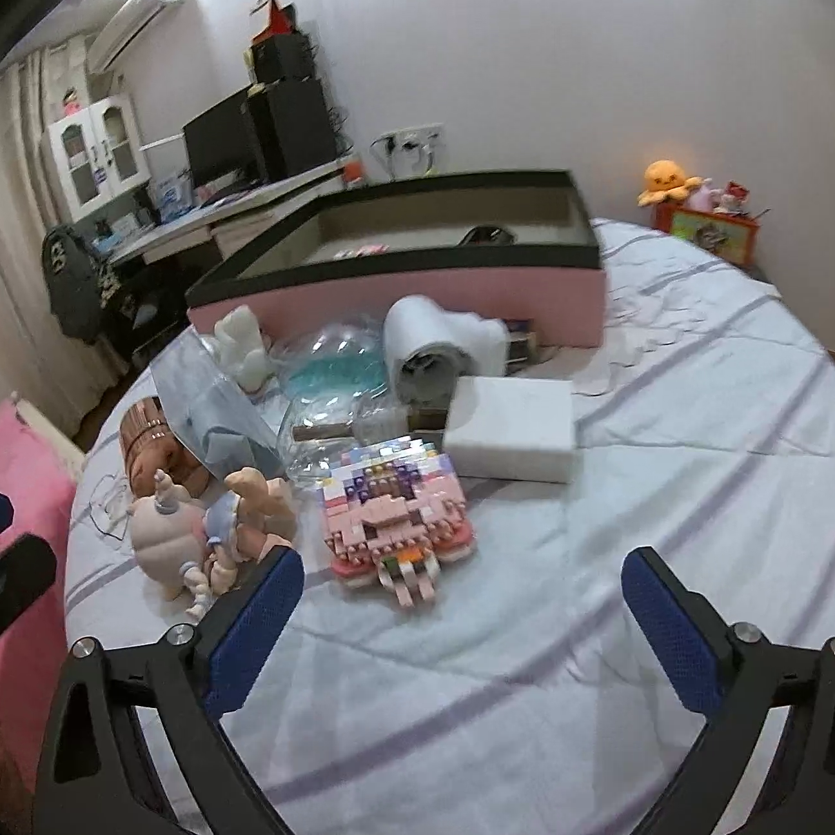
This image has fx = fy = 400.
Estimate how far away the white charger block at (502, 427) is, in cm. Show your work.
Actual size ~ 4.9 cm
Edges: (447, 424), (575, 432)
Apparent size = sqrt((575 - 447)**2 + (432 - 424)**2) = 128 px
Depth = focal length * actual size / apparent size = 400 * 4.9 / 128 = 15.3 cm
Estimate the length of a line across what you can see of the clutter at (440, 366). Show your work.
Actual size ~ 4.1 cm
Edges: (432, 408), (451, 313)
Apparent size = sqrt((451 - 432)**2 + (408 - 313)**2) = 97 px
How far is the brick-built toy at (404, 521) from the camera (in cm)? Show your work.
Actual size ~ 4.9 cm
Edges: (326, 542), (465, 506)
Apparent size = sqrt((465 - 326)**2 + (542 - 506)**2) = 144 px
Depth = focal length * actual size / apparent size = 400 * 4.9 / 144 = 13.6 cm
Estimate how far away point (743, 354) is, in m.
0.187
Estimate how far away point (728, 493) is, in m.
0.132
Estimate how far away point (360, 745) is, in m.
0.091
